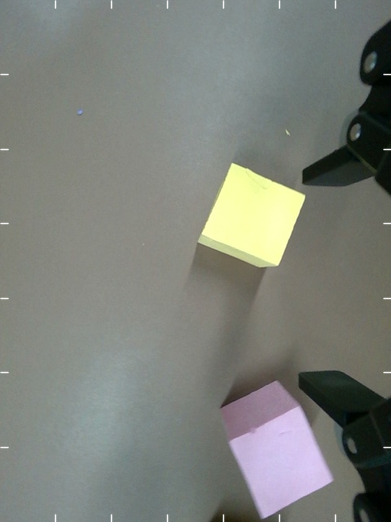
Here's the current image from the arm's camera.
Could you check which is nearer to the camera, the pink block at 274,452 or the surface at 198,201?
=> pink block at 274,452
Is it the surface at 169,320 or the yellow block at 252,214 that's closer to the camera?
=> yellow block at 252,214
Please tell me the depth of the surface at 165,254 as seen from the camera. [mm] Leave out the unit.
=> 293
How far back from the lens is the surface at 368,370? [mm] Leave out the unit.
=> 301
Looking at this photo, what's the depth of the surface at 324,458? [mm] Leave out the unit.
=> 296
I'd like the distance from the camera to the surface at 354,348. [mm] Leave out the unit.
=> 301
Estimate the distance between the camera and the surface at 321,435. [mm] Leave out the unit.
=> 296
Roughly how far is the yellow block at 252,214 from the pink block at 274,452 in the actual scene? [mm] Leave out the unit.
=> 178
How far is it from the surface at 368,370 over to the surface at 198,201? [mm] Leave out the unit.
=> 229
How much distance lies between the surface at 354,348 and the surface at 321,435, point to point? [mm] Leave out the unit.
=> 89
